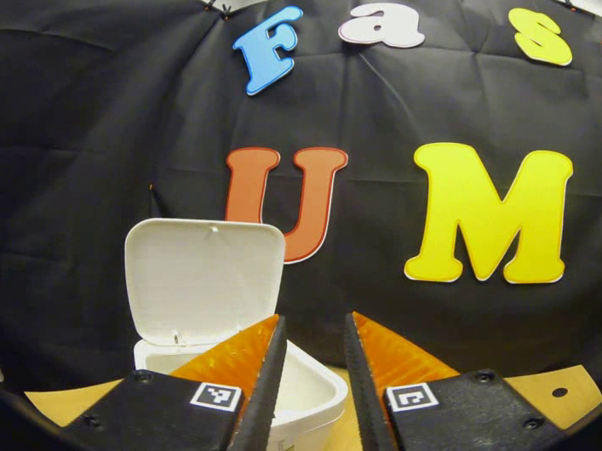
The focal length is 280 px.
Say whether the point at column 387, row 55 is located less than 100 cm from the camera that shot this. Yes or no?
yes
Depth to the point at column 312, row 147, please. Round it.
In this image, the depth of the point at column 312, row 147 is roughly 58 cm.
The point at column 318, row 2 is it farther from camera than the point at column 447, row 289? Yes or no?
yes
Which is further into the scene, the point at column 199, row 85 or the point at column 213, row 374?
Between the point at column 199, row 85 and the point at column 213, row 374, the more distant from the lens is the point at column 199, row 85.
Distance of the point at column 231, row 59 from camera < 99 cm? Yes or no?
yes
